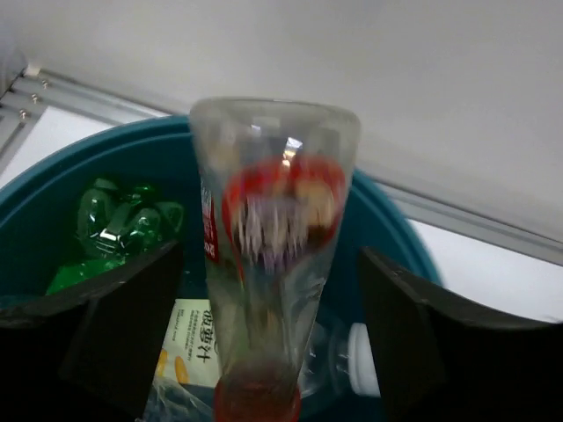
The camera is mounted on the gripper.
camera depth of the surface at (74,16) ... 0.400 m
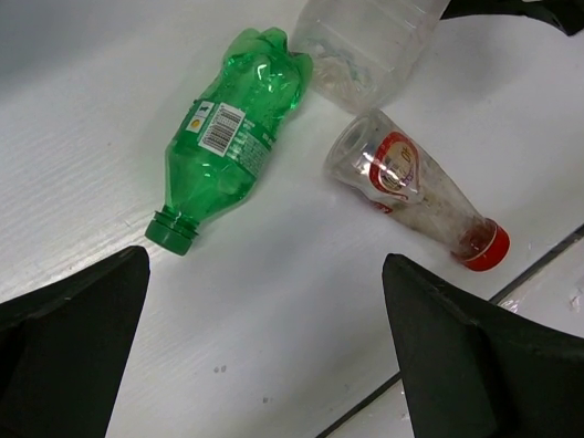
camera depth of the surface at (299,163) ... 0.335 m
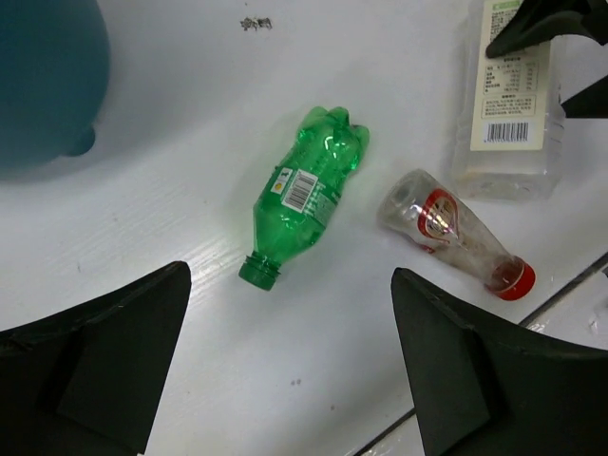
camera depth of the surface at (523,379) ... 0.060 m
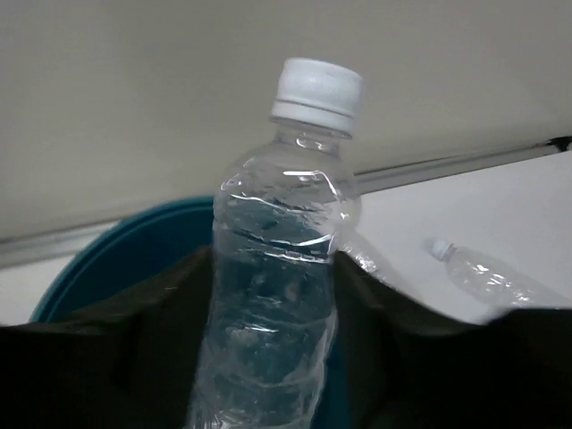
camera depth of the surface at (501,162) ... 0.706 m
